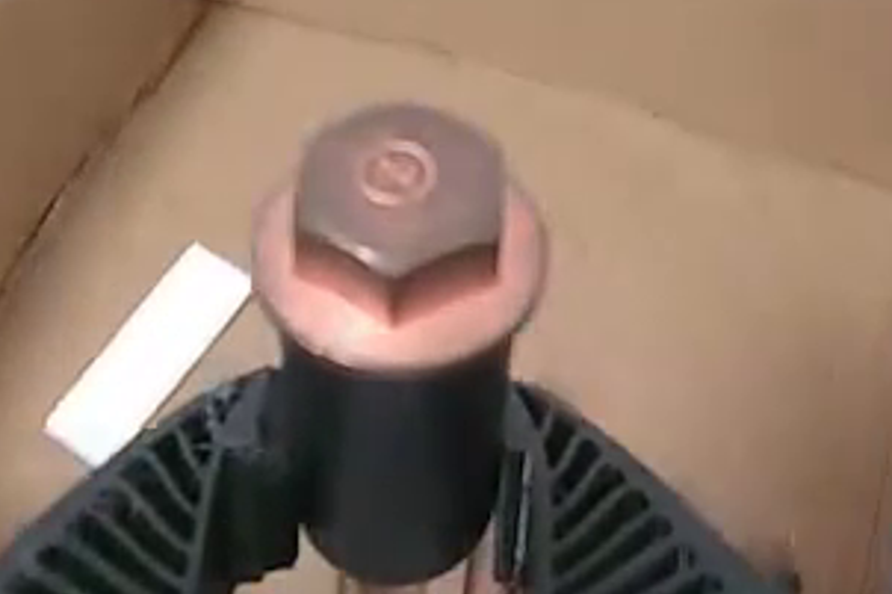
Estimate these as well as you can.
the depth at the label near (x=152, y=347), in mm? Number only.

282

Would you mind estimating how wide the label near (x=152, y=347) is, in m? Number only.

0.017

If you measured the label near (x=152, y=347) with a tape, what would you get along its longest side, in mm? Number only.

51

